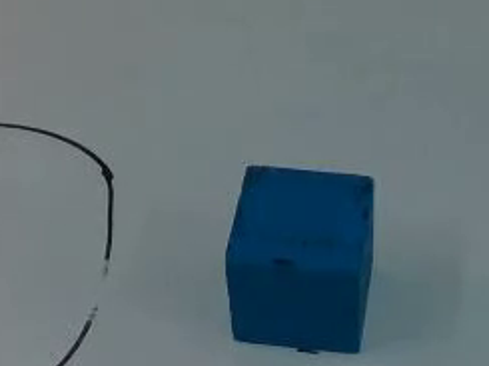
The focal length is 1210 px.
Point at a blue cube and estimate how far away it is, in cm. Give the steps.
Position in the image: (300, 251)
Edge pixels: (290, 347), (307, 170)
Apparent size = sqrt((307 - 290)^2 + (347 - 170)^2) = 178 px
Real size ≈ 6.8 cm
Depth = focal length * real size / apparent size = 1210 * 6.8 / 178 = 46.2 cm
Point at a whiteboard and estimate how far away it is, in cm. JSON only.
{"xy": [50, 91], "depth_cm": 57.1}
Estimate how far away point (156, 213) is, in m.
0.519
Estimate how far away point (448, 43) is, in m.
0.589
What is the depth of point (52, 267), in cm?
50.0
